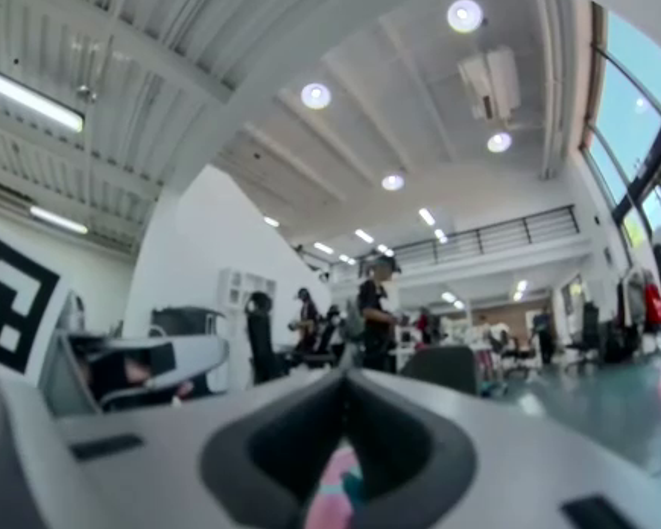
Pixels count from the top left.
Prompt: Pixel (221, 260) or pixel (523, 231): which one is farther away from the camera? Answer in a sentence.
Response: The more distant is pixel (523, 231).

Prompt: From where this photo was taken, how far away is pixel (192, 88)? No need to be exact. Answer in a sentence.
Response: I'd estimate 1.3 m.

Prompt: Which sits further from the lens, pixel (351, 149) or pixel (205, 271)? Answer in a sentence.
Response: The farther one is pixel (351, 149).

